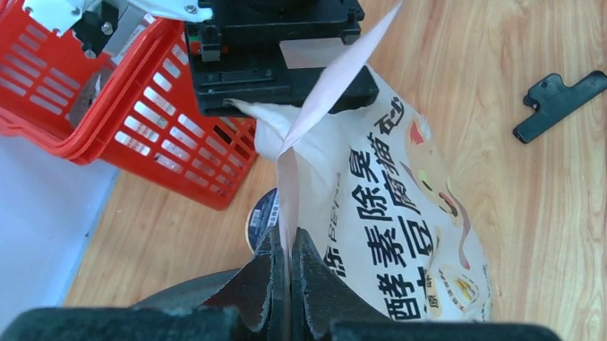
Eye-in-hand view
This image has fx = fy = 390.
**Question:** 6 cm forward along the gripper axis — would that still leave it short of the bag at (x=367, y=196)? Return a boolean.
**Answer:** false

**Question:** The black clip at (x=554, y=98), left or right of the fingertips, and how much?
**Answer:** 26.7 cm right

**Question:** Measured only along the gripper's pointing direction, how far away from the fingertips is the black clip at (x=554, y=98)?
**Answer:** about 23.9 cm

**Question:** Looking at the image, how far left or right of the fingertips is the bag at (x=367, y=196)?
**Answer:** 3.9 cm right

